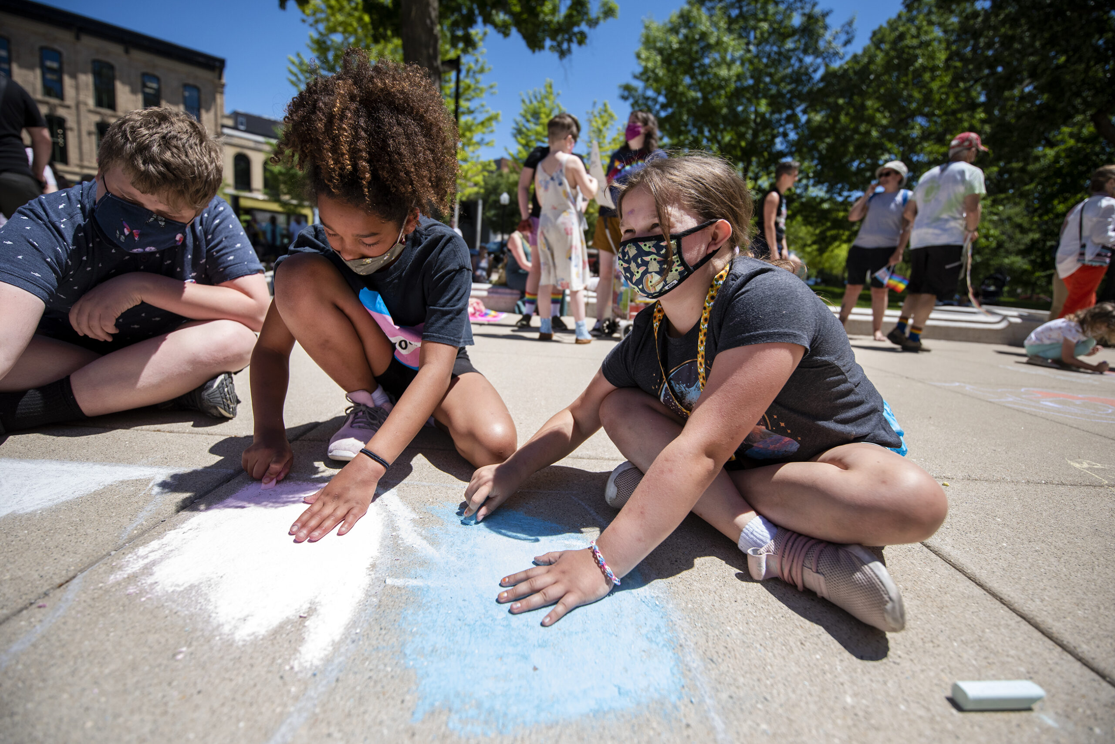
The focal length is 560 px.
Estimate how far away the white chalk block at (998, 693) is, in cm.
99.0
